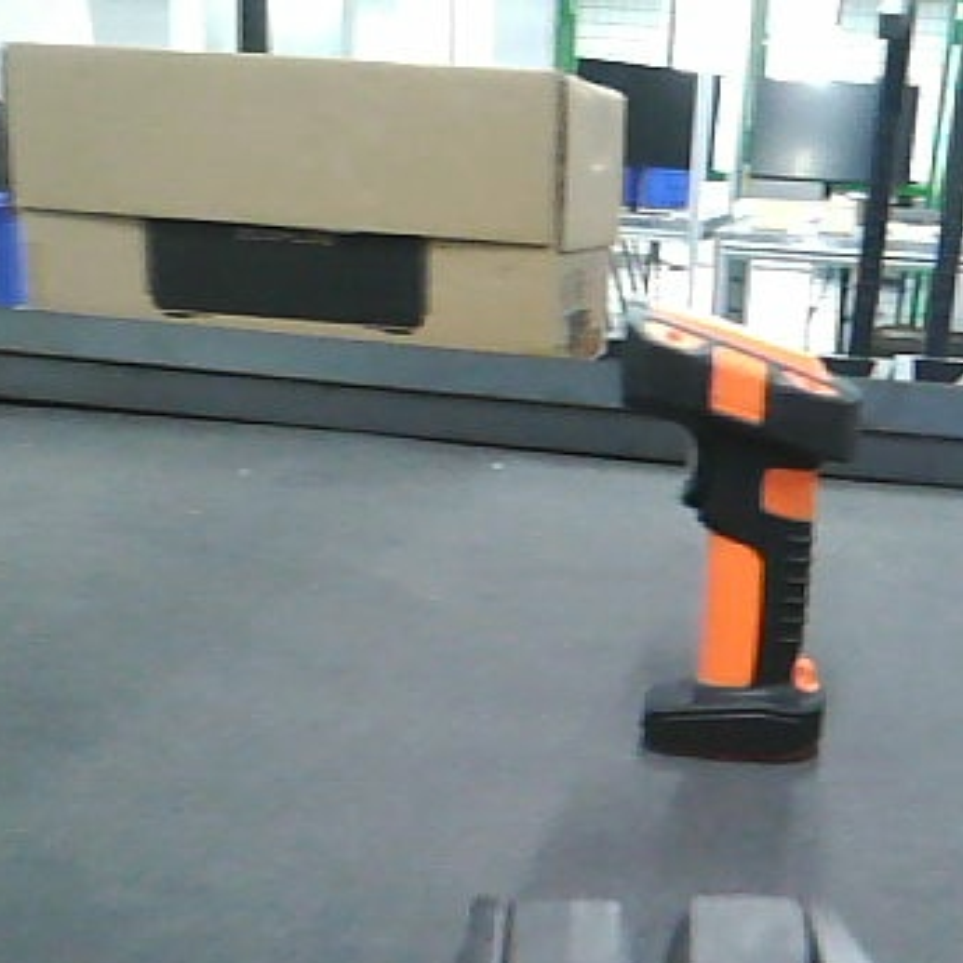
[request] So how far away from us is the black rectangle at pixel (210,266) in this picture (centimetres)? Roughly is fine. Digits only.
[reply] 117
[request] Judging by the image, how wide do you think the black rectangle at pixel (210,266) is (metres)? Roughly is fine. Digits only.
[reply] 0.07
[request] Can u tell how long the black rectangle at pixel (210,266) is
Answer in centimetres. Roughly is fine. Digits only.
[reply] 24
